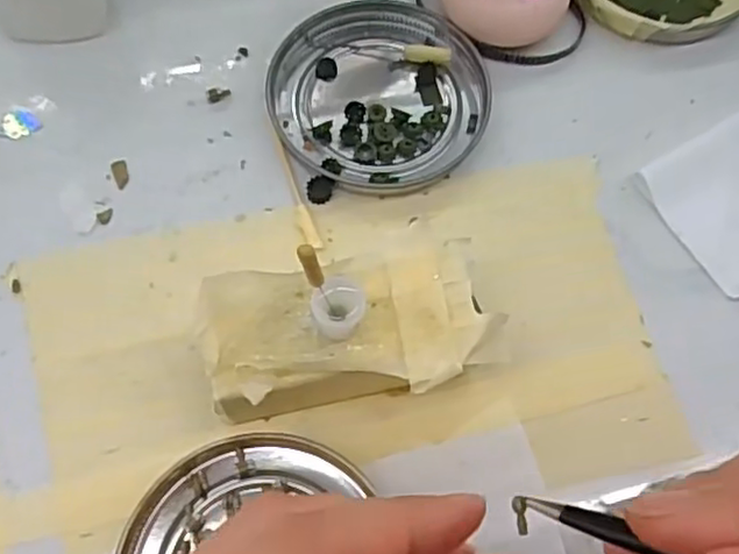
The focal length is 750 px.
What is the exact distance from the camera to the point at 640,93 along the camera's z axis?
288 mm

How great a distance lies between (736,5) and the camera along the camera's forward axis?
0.30 m

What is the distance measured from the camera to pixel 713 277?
256 mm

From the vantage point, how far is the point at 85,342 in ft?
0.81

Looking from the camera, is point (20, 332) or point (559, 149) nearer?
point (20, 332)

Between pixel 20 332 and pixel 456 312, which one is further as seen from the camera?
pixel 20 332

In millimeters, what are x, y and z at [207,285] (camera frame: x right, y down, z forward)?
(-44, 2, 206)

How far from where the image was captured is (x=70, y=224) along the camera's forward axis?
26.1 centimetres

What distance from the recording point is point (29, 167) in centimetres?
27.0

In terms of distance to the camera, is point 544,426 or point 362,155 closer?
point 544,426

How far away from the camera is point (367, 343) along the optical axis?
213 mm

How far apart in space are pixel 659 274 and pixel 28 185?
22.2cm

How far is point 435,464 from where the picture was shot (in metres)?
0.23

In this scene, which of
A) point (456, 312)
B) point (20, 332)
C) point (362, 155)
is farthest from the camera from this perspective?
point (362, 155)

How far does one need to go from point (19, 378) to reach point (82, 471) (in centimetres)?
3.8

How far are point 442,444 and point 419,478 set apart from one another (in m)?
0.01

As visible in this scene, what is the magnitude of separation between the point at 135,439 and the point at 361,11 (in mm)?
178

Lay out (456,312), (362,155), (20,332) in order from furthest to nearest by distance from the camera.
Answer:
(362,155) > (20,332) > (456,312)

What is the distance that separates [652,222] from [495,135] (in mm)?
64

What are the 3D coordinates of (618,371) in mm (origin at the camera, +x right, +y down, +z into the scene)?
(81, 31, 245)

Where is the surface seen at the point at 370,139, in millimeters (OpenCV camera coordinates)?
(0, -50, 274)

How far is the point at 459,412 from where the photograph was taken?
0.781ft

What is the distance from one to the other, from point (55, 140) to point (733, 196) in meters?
0.24
